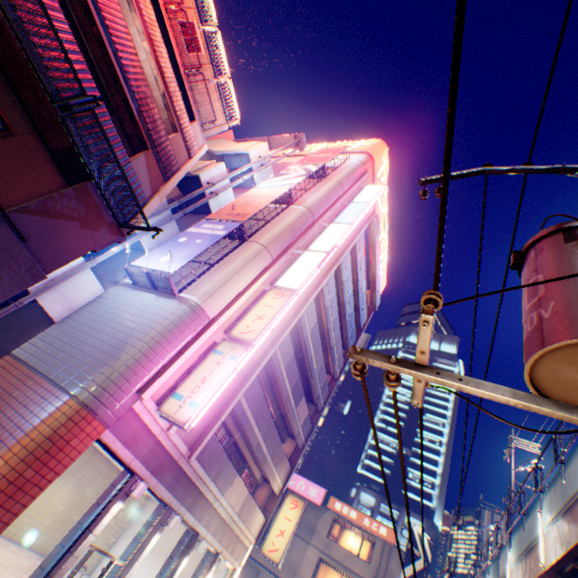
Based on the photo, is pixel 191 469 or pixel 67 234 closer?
pixel 67 234

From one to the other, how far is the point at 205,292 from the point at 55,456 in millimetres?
6320

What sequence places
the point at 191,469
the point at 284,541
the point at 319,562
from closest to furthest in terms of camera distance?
the point at 191,469 → the point at 284,541 → the point at 319,562

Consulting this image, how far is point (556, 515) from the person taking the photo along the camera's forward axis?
1033 cm

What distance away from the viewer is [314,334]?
19.7m

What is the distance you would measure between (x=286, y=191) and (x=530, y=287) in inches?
606

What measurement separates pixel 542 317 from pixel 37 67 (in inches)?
322

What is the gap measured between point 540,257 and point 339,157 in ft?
79.8

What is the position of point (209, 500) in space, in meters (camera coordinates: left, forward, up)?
(3.54, 13.27, -9.40)

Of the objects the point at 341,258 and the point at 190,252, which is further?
the point at 341,258

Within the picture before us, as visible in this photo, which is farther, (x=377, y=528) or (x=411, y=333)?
(x=411, y=333)

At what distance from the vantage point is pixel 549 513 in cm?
1081

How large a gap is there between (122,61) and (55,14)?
2.62 m

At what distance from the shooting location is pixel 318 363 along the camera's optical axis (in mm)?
21083

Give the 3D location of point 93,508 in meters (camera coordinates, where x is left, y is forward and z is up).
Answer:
(6.06, 9.31, -6.79)

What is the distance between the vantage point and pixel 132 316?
1096cm

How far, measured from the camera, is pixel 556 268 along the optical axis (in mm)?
2427

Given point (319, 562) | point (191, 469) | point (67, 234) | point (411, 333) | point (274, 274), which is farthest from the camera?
point (411, 333)

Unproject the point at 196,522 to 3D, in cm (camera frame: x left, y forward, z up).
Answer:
(393, 1278, -997)

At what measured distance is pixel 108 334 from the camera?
10.3 metres

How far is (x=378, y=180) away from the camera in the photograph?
2602 cm

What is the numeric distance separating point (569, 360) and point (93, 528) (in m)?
12.2

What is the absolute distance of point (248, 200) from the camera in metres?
16.6
